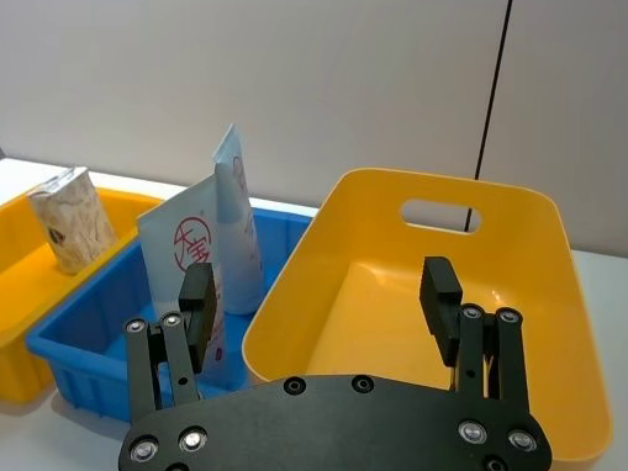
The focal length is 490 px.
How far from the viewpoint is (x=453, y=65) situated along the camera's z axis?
0.47 meters

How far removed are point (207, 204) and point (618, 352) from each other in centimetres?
35.4

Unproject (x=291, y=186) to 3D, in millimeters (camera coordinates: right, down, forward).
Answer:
(-28, -62, 613)

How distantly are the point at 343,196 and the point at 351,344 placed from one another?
131 millimetres

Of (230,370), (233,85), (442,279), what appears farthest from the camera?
(233,85)

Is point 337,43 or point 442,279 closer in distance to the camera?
point 442,279

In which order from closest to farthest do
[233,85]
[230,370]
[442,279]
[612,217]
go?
[442,279], [230,370], [612,217], [233,85]

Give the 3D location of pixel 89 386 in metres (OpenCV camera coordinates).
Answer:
(-0.156, 0.105, 0.334)

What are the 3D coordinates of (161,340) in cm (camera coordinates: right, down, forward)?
(-4.9, 3.4, 15.4)

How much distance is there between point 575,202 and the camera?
1.635 ft

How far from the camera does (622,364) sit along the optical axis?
397mm

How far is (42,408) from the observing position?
366 millimetres

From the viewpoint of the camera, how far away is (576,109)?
455 millimetres

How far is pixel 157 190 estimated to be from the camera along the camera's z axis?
672 mm

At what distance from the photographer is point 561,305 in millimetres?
323

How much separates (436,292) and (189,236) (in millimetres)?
188

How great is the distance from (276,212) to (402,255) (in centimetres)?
12.9

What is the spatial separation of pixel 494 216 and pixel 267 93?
292 mm

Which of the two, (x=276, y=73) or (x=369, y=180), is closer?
(x=369, y=180)

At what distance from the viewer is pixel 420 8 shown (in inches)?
18.00

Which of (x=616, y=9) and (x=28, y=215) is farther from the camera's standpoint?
(x=28, y=215)

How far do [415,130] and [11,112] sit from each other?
0.60 meters

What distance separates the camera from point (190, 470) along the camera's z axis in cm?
10.5
